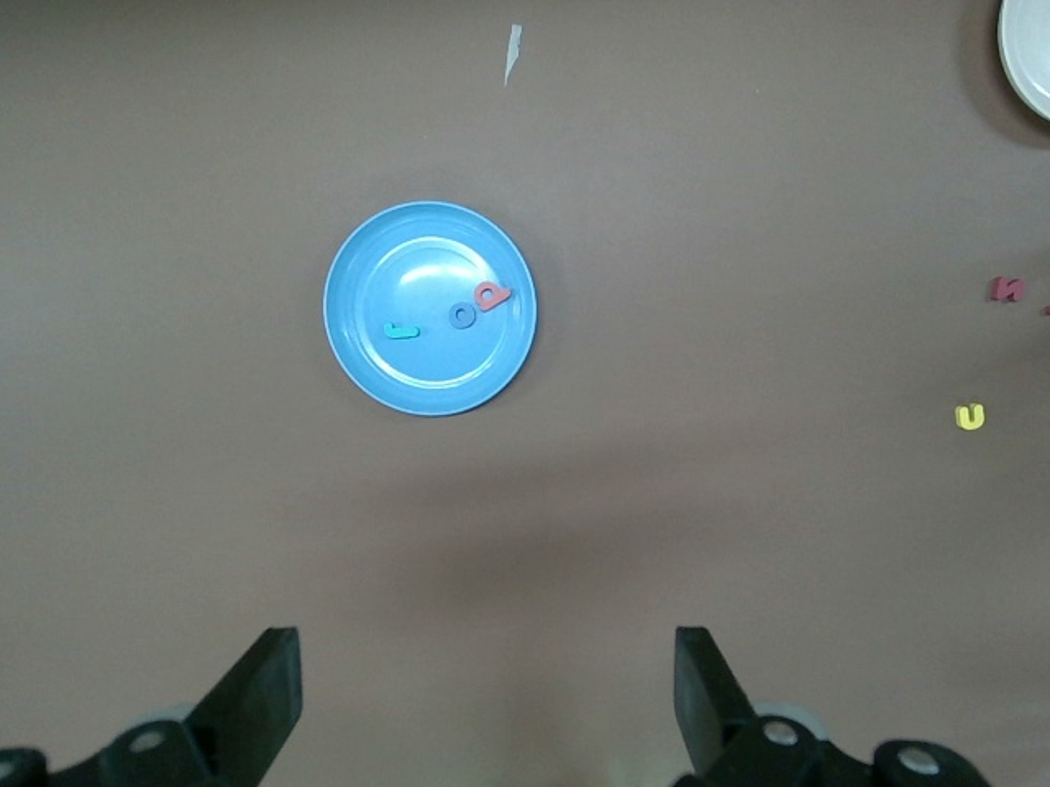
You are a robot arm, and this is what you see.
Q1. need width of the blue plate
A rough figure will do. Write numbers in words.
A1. One hundred ninety-seven millimetres.

